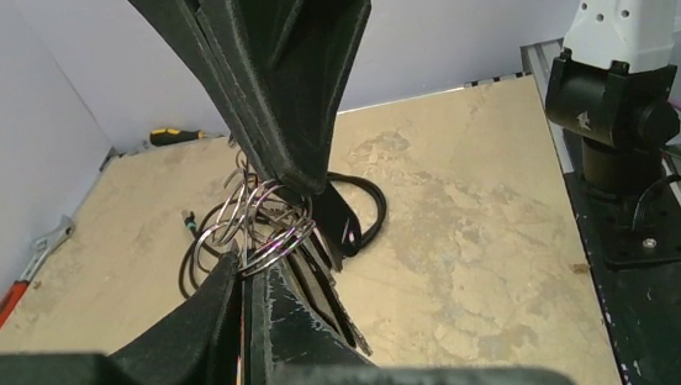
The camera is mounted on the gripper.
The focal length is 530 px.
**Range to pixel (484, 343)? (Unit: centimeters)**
Approximately 46.6 centimeters.

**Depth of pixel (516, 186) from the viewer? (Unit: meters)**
Approximately 0.588 meters.

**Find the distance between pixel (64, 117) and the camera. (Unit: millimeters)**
Approximately 873 millimeters.

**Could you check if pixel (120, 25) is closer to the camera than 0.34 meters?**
No.

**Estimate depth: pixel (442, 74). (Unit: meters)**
Approximately 0.807 meters.

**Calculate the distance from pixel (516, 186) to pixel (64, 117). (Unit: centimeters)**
Approximately 73.6 centimeters.

